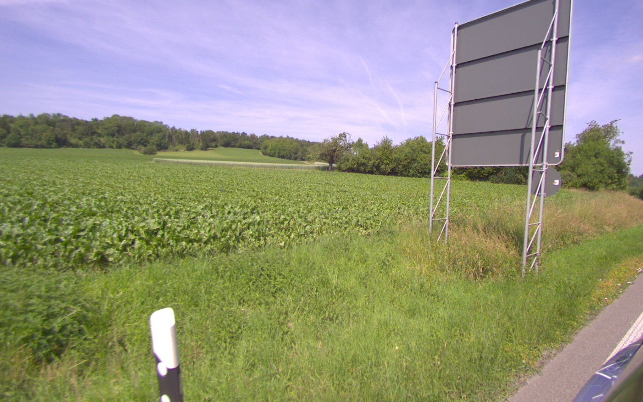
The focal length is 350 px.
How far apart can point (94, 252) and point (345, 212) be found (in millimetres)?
8207

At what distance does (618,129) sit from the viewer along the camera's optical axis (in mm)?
58092

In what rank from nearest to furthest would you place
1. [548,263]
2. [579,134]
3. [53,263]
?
[53,263], [548,263], [579,134]

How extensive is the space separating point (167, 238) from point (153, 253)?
72cm

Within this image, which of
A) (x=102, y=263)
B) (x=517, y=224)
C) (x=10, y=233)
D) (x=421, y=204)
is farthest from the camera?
(x=421, y=204)

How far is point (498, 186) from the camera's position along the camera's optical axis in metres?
43.1

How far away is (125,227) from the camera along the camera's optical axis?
6509 millimetres

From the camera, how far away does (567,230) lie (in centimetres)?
1086

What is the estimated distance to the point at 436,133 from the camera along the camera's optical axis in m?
8.05

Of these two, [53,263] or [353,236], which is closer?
[53,263]

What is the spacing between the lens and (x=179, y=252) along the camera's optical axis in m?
5.90

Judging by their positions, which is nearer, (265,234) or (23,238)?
(23,238)

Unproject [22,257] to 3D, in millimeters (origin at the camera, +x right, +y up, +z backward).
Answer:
(-4140, -745, -4905)

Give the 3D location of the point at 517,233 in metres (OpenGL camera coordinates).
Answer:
(5.07, -0.81, -9.08)

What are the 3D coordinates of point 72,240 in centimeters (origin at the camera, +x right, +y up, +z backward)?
(-418, -63, -595)

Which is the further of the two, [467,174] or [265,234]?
[467,174]

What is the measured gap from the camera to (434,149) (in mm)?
8017

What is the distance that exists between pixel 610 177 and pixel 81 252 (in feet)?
196

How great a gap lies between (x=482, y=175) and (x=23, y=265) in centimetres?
5792

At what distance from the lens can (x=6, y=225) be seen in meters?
6.37

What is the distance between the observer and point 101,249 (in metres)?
5.54

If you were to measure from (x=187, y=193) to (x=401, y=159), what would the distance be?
46860mm

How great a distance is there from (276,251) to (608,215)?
62.0ft
